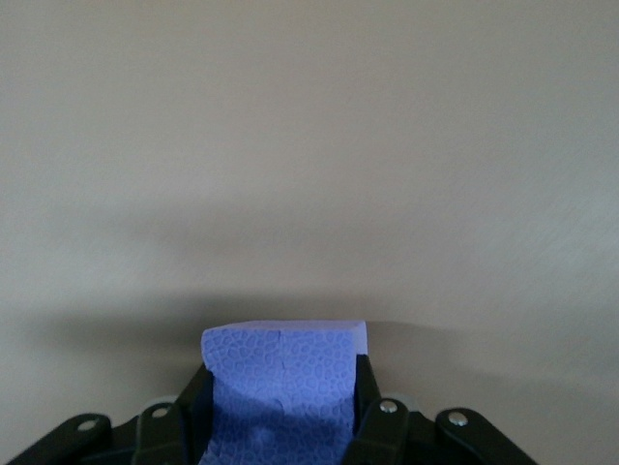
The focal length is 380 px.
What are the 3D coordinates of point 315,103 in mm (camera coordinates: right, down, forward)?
(2, -81, 232)

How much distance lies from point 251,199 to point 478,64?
0.153 m

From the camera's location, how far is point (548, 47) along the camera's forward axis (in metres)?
0.200

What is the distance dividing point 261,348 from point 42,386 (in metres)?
0.226

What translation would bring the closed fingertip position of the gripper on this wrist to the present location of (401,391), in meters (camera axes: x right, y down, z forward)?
(0.059, 0.025, 0.037)

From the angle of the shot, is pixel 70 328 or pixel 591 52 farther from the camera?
pixel 70 328

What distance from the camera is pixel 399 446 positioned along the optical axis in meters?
0.091

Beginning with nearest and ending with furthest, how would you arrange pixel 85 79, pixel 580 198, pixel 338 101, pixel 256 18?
pixel 580 198 < pixel 338 101 < pixel 256 18 < pixel 85 79

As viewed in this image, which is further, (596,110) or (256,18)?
(256,18)

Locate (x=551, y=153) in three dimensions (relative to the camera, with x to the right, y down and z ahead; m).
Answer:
(0.125, -0.042, 0.194)

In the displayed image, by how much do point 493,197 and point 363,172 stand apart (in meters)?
0.072

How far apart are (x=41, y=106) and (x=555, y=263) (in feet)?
1.224

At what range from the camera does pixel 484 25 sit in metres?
0.210

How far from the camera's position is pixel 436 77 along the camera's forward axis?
8.43 inches

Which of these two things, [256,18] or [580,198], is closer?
[580,198]

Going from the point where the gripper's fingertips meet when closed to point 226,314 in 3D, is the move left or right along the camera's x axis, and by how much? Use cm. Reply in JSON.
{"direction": "left", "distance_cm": 4.2}

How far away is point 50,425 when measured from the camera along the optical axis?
25.8cm

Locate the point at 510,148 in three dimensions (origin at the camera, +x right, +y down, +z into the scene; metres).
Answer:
(0.106, -0.046, 0.200)

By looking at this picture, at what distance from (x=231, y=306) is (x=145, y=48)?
19.9 cm

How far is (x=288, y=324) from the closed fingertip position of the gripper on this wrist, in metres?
0.021

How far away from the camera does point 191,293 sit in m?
0.242

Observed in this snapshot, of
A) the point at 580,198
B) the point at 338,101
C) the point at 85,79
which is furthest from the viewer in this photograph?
the point at 85,79

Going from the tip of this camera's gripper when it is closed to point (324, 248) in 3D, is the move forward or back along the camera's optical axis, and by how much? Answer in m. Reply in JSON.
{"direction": "forward", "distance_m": 0.057}

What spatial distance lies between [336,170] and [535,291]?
0.125 metres

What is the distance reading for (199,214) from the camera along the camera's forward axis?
0.246 meters

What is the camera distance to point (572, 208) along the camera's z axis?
0.619 feet

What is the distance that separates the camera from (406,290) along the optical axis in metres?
0.206
